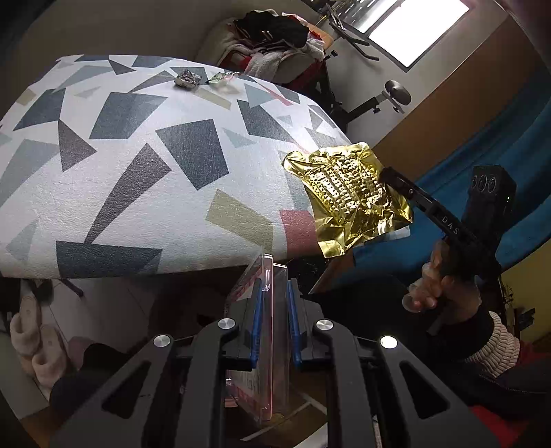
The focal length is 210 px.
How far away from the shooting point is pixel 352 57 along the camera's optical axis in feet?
3.917

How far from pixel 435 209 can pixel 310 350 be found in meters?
0.179

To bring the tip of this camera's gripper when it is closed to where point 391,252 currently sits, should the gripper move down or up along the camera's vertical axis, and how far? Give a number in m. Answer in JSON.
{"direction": "down", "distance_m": 0.061}

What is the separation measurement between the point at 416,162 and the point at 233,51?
44.84 inches

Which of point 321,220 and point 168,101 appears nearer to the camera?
point 321,220

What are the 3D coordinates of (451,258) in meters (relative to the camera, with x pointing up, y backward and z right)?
(-0.034, -0.175, 0.201)

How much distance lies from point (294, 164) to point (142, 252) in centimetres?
18.3

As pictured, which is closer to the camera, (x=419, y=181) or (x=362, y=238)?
(x=362, y=238)

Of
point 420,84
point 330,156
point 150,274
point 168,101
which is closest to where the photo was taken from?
point 150,274

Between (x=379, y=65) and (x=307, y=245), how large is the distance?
1698 millimetres

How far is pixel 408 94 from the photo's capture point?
98.4cm

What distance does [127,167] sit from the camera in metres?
0.202

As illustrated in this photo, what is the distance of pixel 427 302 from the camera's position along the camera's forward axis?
0.197 meters

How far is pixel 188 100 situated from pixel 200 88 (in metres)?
0.074

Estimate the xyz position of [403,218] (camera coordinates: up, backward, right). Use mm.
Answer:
(11, -193, 136)

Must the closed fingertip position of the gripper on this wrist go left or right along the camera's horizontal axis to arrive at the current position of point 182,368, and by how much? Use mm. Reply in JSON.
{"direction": "left", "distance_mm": 34}

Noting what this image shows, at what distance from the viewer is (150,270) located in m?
0.177

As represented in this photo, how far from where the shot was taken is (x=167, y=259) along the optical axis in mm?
188

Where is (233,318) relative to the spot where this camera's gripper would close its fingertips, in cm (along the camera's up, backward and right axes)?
(-0.4, 4.5, -1.7)

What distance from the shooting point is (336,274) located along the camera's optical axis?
103.4 centimetres

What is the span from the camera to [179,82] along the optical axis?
32.8 cm

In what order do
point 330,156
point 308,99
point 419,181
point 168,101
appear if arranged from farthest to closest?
point 419,181 > point 308,99 > point 168,101 > point 330,156

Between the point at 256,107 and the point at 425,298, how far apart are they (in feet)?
1.598

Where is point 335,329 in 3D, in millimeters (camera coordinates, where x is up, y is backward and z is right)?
(-39, -74, 24)

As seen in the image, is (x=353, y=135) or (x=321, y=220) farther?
(x=353, y=135)

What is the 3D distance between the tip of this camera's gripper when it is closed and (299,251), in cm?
15.9

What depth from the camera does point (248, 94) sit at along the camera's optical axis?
453 mm
